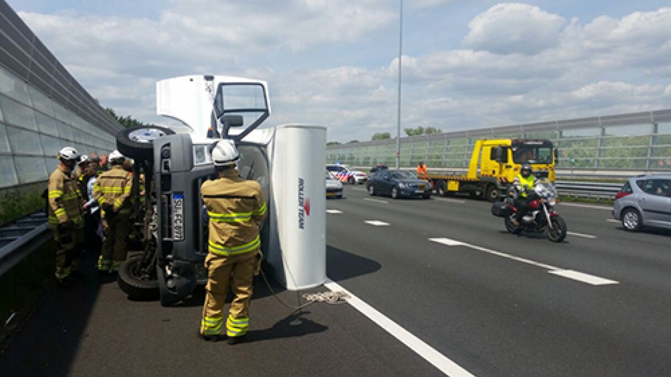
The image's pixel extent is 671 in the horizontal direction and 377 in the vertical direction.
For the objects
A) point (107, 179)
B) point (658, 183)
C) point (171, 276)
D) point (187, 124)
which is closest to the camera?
point (171, 276)

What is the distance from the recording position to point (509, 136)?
114 ft

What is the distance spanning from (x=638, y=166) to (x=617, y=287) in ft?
73.1

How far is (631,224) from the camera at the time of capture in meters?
13.8

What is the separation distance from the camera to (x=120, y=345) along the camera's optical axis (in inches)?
193

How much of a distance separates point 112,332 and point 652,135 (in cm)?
2751

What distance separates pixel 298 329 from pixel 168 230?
206 centimetres

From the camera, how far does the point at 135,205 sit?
7.70m

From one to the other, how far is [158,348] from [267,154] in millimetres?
3524

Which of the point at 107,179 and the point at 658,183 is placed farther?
the point at 658,183

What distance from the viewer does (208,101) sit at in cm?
873

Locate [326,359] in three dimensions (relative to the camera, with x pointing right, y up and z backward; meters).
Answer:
(-0.08, -1.49, -4.55)

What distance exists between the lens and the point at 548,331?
213 inches

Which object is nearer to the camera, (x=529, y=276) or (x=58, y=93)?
(x=529, y=276)

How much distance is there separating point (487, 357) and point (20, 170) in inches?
456

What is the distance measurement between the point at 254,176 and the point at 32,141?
9179 mm

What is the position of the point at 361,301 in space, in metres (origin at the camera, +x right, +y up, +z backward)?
(0.33, -1.41, -6.52)

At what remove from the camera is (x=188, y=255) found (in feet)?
20.3

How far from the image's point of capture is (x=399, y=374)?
4.20 meters

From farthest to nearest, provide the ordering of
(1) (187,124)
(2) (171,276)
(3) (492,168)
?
(3) (492,168)
(1) (187,124)
(2) (171,276)

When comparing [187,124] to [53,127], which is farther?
[53,127]

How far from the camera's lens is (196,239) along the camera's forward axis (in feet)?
20.8

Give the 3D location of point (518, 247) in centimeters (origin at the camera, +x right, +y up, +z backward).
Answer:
(384, -123, -1095)
